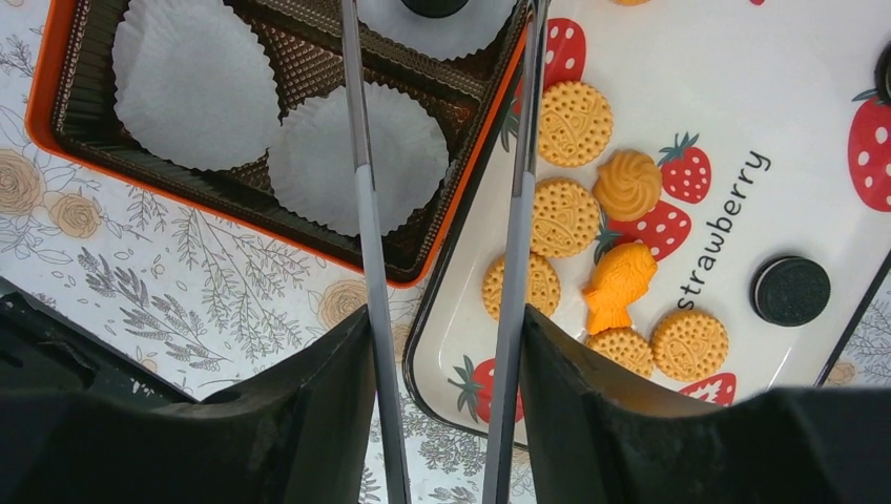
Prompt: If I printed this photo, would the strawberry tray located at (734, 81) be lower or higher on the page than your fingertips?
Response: higher

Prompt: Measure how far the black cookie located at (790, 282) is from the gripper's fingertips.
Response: 0.254 m

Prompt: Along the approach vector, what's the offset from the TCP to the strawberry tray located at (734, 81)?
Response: 0.171 m

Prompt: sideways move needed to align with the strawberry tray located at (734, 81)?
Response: right 0.171 m

